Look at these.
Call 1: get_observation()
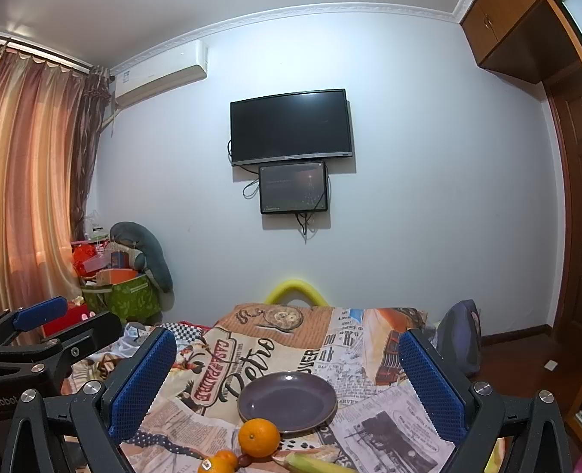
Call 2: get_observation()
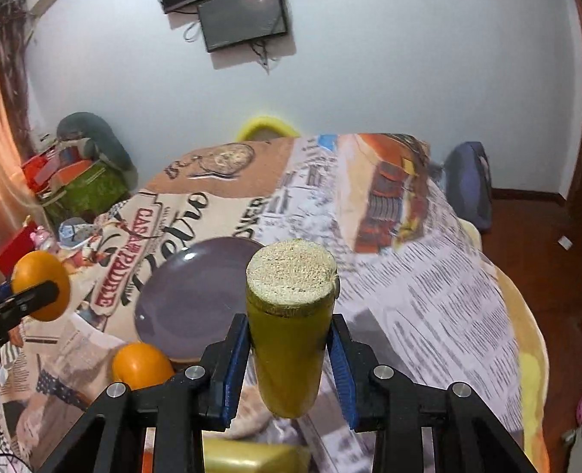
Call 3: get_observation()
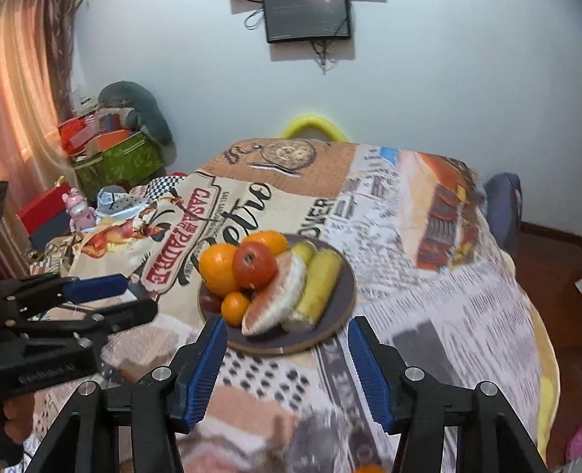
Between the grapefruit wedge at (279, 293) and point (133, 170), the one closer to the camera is the grapefruit wedge at (279, 293).
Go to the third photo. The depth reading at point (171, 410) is 0.06 metres.
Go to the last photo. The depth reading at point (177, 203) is 0.49 metres.
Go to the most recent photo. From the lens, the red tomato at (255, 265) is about 0.26 metres away.
